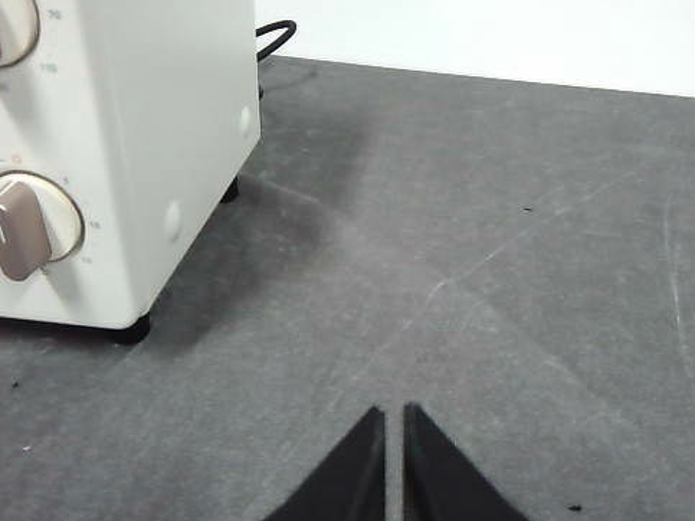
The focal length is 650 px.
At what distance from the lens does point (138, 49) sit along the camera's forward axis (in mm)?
246

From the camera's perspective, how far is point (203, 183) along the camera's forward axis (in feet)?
1.095

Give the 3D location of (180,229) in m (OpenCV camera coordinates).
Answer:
(-0.077, -0.014, 0.308)

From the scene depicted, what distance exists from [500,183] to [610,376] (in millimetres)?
201

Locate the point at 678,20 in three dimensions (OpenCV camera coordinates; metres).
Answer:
(0.312, -0.226, 0.600)

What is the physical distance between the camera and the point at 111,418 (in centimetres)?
27.2

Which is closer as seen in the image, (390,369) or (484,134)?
(390,369)

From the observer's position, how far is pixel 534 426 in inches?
10.73

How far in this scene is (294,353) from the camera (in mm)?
308

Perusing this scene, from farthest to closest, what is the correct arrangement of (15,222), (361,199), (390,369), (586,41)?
(586,41)
(361,199)
(390,369)
(15,222)

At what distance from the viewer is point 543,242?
1.313 ft

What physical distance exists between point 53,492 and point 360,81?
49.3 centimetres

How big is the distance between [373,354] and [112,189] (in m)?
0.137

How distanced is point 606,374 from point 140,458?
0.684 feet

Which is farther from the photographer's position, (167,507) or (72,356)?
(72,356)

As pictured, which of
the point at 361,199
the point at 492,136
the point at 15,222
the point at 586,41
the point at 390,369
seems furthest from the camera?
the point at 586,41

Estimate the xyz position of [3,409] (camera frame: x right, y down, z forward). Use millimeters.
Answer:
(-140, 61, 275)

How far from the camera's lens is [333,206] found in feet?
1.403

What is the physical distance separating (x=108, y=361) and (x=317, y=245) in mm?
136

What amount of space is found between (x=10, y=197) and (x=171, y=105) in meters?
0.077

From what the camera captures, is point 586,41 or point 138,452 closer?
point 138,452

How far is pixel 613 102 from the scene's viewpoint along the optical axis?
629 mm

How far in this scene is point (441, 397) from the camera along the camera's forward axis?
28.6 cm
